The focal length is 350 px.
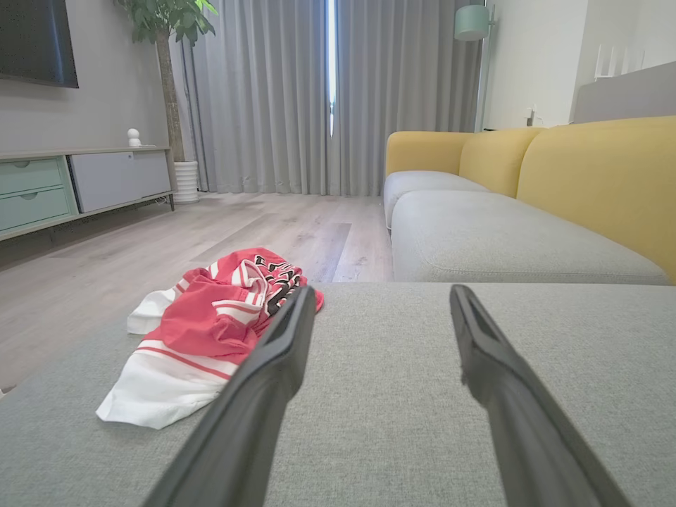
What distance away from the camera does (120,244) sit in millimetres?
2091

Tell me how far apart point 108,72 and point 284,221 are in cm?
169.5

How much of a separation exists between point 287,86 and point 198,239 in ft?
7.194

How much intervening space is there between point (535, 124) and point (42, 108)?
9.923ft

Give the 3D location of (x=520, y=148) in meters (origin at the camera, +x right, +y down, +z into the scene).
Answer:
(0.911, -0.528, 1.645)

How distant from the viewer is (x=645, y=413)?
22.8 centimetres

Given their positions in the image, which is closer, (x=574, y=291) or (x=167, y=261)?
(x=574, y=291)

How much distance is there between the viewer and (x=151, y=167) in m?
2.682

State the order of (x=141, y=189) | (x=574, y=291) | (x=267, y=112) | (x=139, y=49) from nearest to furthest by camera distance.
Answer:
(x=574, y=291)
(x=141, y=189)
(x=139, y=49)
(x=267, y=112)

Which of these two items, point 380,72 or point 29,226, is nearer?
point 29,226

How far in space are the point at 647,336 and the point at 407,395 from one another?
0.910ft

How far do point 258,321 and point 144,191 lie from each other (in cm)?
262.6

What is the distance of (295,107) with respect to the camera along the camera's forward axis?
368.9cm

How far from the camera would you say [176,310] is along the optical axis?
1.100ft

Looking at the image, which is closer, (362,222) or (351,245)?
(351,245)

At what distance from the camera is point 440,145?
2781mm

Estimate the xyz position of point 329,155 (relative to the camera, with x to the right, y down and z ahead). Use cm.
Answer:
(-8.3, -105.4, 379.1)

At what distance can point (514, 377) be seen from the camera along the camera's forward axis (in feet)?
0.224

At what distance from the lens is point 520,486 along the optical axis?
5.7 centimetres

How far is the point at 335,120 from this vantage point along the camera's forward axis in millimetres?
3681

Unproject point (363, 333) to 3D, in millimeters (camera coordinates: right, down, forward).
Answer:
(28, 85, 361)

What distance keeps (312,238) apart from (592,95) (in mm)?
1663

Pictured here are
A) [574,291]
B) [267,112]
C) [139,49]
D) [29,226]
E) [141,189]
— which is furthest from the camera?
[267,112]
